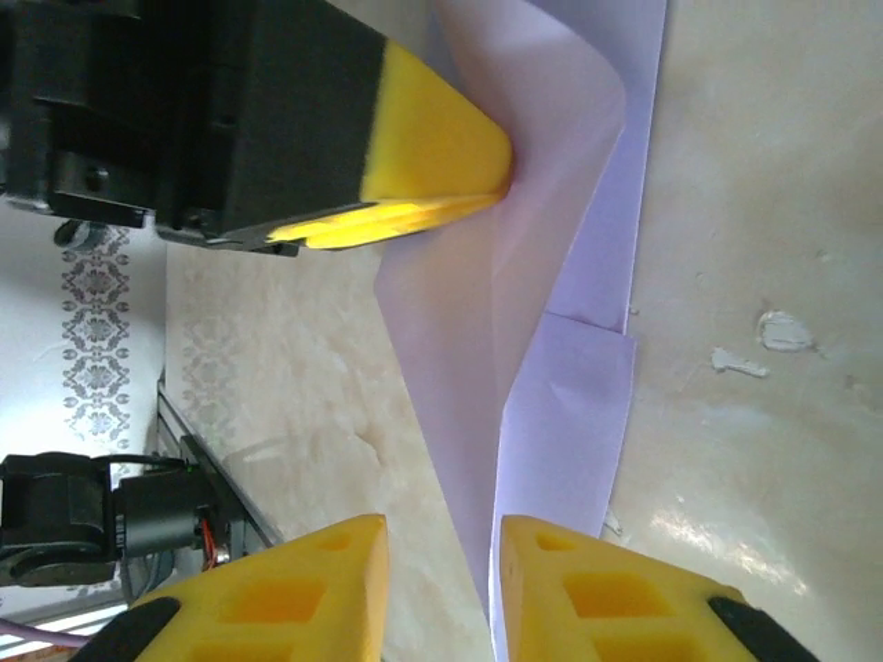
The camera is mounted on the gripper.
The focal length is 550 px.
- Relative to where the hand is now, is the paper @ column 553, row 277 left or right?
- right
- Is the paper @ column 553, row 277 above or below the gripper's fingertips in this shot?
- above
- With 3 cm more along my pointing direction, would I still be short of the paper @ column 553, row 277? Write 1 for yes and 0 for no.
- 1
